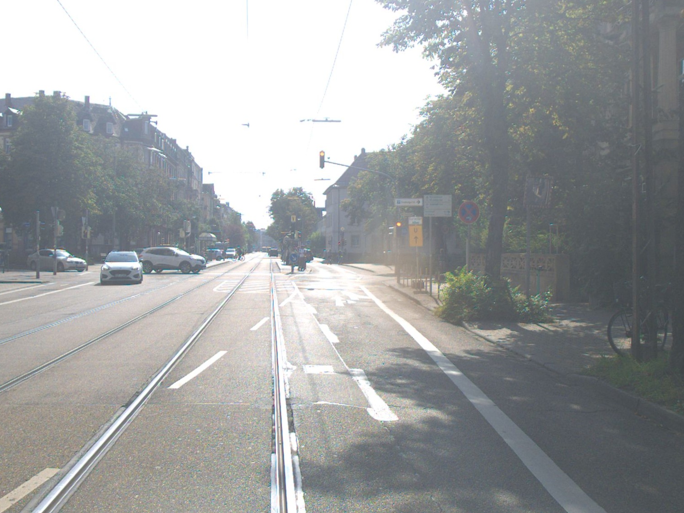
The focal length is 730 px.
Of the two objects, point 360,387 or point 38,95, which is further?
point 38,95

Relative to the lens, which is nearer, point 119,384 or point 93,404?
point 93,404

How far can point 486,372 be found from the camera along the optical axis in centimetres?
1011

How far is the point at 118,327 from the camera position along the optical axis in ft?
47.7

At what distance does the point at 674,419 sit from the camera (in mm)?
7462

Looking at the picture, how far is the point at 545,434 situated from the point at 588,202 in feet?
46.8

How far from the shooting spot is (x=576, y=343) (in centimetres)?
1327

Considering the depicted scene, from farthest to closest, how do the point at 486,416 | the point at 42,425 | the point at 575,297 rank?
the point at 575,297, the point at 486,416, the point at 42,425

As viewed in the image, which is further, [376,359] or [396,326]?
[396,326]

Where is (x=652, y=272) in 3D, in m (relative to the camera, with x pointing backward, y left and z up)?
(-9.81, -4.09, -0.21)

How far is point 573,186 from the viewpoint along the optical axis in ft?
73.7

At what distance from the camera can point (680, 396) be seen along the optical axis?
7.88 metres

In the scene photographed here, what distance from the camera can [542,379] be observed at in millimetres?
9697

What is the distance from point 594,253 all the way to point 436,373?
11.3 meters

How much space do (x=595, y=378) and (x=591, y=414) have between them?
69.9 inches

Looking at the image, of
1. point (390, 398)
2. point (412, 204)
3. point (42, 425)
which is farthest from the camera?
point (412, 204)

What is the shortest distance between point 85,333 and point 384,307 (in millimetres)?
10367

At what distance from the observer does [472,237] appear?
31831 mm

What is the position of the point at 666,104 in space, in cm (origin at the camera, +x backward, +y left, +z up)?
(-2497, -1090, 488)

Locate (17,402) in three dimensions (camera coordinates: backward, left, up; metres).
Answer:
(-7.32, 3.29, -1.41)

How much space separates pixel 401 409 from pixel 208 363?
3503mm

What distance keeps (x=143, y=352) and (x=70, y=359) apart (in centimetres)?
108

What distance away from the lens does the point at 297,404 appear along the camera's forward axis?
7355mm
